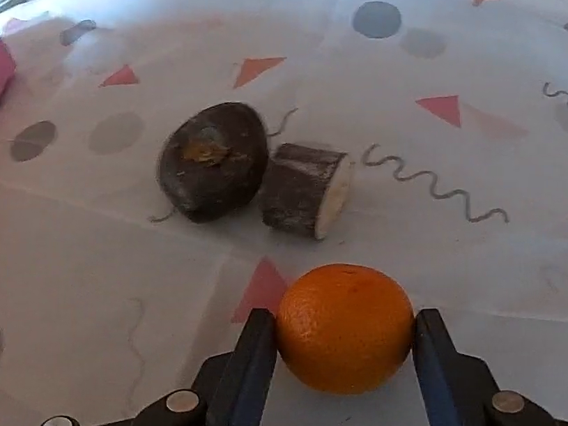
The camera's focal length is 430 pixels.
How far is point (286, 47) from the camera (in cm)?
23.6
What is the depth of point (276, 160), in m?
0.149
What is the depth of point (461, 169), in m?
0.183
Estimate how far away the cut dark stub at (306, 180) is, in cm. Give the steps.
True span ≈ 3.2 cm
Opposite edges: (291, 236), (316, 148)
Span in the image = sqrt((316 - 291)^2 + (236 - 148)^2) = 91 px
Distance = focal length * true span / span in the image = 430 * 3.2 / 91 = 15.1 cm
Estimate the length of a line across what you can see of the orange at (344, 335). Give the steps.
True span ≈ 3.6 cm
Opposite edges: (344, 263), (344, 394)
Span in the image = 394 - 263 = 131 px
